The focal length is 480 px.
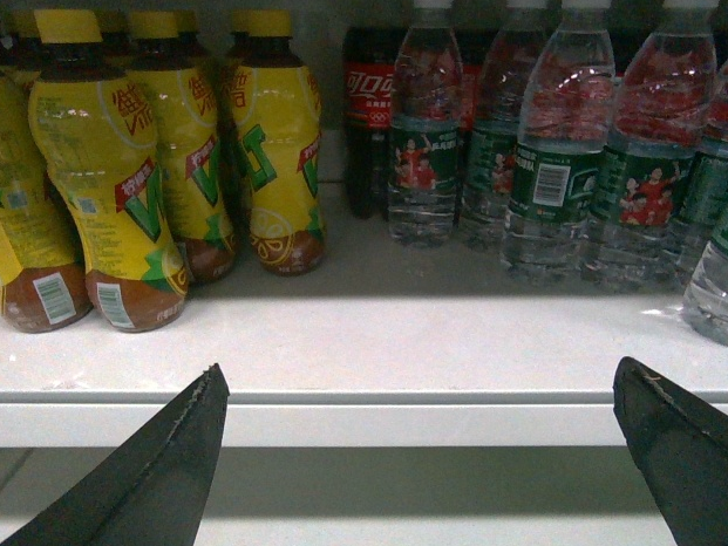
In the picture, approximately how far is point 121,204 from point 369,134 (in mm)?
252

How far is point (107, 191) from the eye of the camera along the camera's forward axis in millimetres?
288

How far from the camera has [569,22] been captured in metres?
0.326

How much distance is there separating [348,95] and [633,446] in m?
0.436

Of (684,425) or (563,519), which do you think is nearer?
(684,425)

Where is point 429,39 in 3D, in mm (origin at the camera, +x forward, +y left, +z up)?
(382, -53, 188)

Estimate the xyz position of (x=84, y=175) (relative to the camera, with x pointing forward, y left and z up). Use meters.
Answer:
(0.279, 0.162, 0.057)

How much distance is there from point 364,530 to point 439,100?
1.325 feet

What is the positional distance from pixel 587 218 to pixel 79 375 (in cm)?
39.2

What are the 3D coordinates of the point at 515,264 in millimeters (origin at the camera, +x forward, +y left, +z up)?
(406, -131, 7)

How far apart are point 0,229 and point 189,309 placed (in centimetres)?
12.9

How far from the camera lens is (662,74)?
316mm

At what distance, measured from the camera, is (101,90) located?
0.886 ft

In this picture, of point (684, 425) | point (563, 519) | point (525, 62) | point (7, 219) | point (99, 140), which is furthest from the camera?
point (563, 519)

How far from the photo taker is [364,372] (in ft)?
1.019

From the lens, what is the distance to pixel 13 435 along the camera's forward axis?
0.948 ft

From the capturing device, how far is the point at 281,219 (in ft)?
1.261

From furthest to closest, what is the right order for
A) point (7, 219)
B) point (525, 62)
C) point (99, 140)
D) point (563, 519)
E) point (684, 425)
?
point (563, 519), point (525, 62), point (7, 219), point (99, 140), point (684, 425)

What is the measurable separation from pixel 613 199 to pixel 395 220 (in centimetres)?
19.3

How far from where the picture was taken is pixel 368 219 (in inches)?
20.81

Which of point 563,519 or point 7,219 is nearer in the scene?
point 7,219

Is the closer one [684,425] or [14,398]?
[684,425]

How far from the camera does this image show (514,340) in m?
0.340
